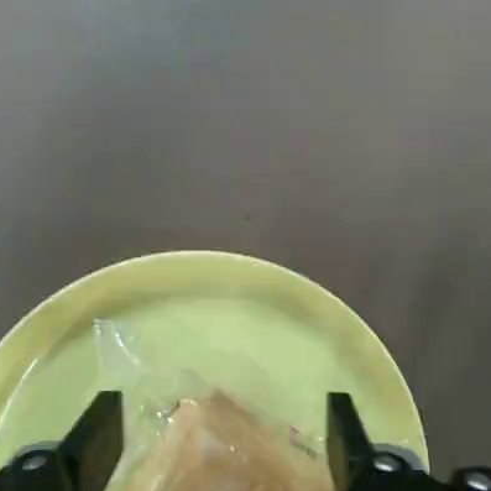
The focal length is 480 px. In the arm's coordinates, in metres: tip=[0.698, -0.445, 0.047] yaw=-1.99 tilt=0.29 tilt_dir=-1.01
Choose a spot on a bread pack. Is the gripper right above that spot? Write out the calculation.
Bread pack: pixel (219, 478)
Spot straight below the gripper: (216, 388)
Offset right in the image ≈ 0.000 m
Offset up in the image ≈ -0.033 m
Image right, in the arm's axes = (cos(yaw), sin(yaw)) = (cos(-1.99), sin(-1.99)) = (-0.407, -0.913)
Image up, in the arm's axes = (-sin(yaw), cos(yaw)) = (0.913, -0.407)
Move = offset right × image right + offset up × image up = 0.000 × (-0.407, -0.913) + (-0.033) × (0.913, -0.407) = (-0.030, 0.013) m
New position = tip + move = (0.698, -0.445) + (-0.030, 0.013) = (0.668, -0.432) m
Length of the move = √((-0.030)² + 0.013²) = 0.033 m
Lined up (within 0.02 m)? 0.033 ≥ 0.02, so no
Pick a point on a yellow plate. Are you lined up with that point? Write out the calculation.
Yellow plate: pixel (186, 267)
Spot straight below the gripper: (216, 388)
Offset right in the image ≈ -0.013 m
Offset up in the image ≈ 0.049 m
Image right, in the arm's axes = (cos(yaw), sin(yaw)) = (cos(-1.99), sin(-1.99)) = (-0.407, -0.913)
Image up, in the arm's axes = (-sin(yaw), cos(yaw)) = (0.913, -0.407)
Move = offset right × image right + offset up × image up = -0.013 × (-0.407, -0.913) + 0.049 × (0.913, -0.407) = (0.050, -0.008) m
New position = tip + move = (0.698, -0.445) + (0.050, -0.008) = (0.748, -0.453) m
Length of the move = √(0.050² + (-0.008)²) = 0.051 m
Lined up (within 0.02 m)? 0.051 ≥ 0.02, so no
